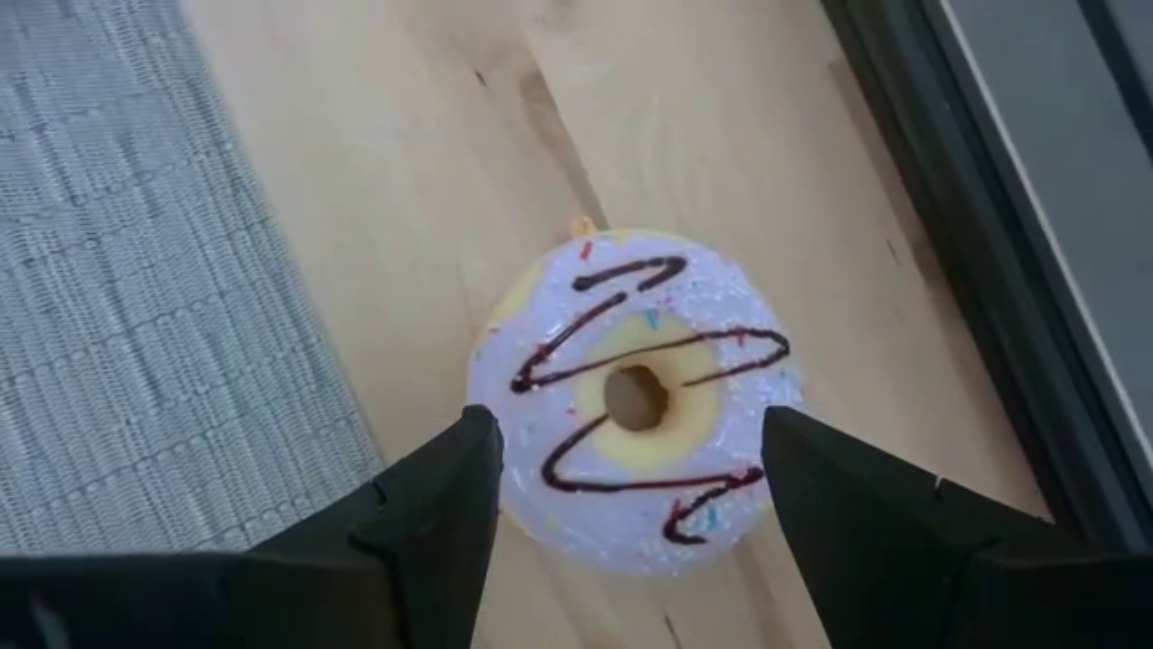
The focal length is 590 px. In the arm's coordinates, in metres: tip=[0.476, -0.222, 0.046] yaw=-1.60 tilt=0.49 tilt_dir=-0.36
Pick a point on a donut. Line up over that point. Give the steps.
Donut: at (635, 314)
Where the gripper would land: (603, 420)
Gap right in the image ≈ 0.007 m
Gap up in the image ≈ 0.025 m
Image right, in the arm's axes = (cos(yaw), sin(yaw)) = (cos(-1.60), sin(-1.60)) = (-0.029, -1.000)
Image up, in the arm's axes = (-sin(yaw), cos(yaw)) = (1.000, -0.029)
Move = gap right × image right + gap up × image up = 0.007 × (-0.029, -1.000) + 0.025 × (1.000, -0.029) = (0.025, -0.008) m
Goal = tip + move = (0.476, -0.222) + (0.025, -0.008) = (0.501, -0.230) m
Distance to move = √(0.025² + (-0.008)²) = 0.026 m
Already lined up (within 0.02 m)? 0.026 ≥ 0.02, so no
